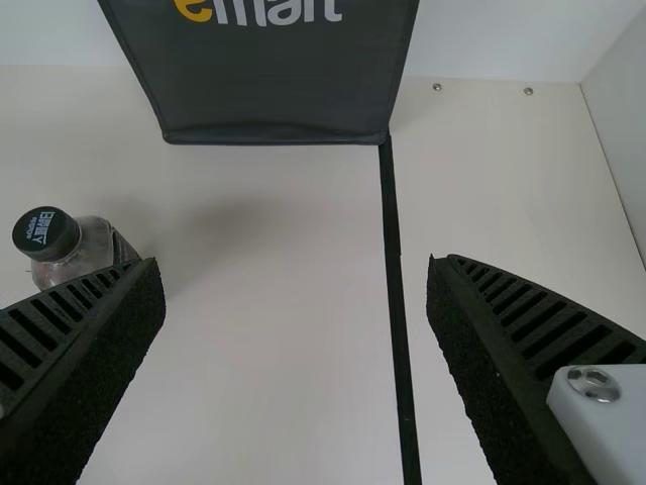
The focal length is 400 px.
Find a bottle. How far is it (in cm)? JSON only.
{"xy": [68, 248], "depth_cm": 29.6}
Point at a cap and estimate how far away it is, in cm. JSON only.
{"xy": [45, 232], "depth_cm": 28.7}
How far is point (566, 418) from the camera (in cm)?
6.0
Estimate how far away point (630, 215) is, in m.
0.508
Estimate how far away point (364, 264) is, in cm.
46.4
